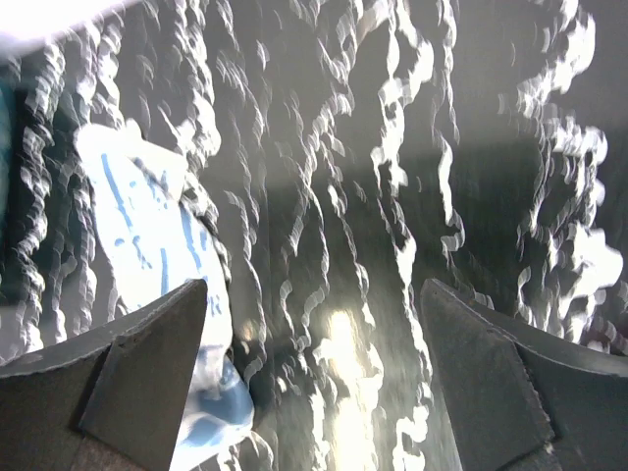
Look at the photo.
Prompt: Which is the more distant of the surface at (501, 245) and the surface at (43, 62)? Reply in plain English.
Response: The surface at (43, 62) is the more distant one.

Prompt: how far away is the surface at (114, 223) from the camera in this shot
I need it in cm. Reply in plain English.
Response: Roughly 43.8 cm.

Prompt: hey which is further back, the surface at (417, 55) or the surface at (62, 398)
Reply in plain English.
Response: I'd go with the surface at (417, 55).

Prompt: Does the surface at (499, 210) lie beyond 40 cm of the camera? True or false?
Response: False.

